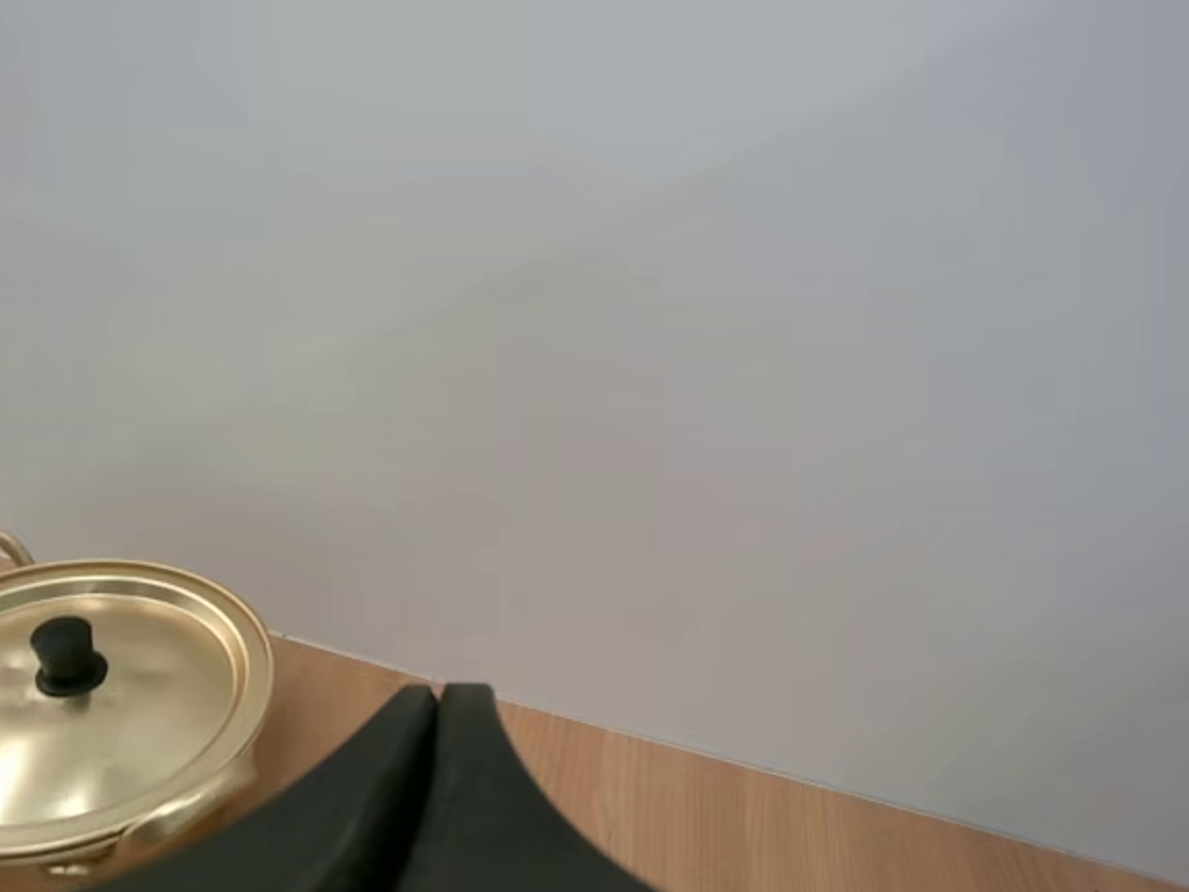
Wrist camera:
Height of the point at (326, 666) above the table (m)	0.000
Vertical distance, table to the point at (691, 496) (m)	0.161
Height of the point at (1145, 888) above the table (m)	0.000
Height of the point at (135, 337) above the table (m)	0.169
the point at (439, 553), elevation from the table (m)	0.088
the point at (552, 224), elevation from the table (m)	0.272
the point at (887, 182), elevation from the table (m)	0.316
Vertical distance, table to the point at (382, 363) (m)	0.189
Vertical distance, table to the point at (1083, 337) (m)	0.277
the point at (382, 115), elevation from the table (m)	0.299
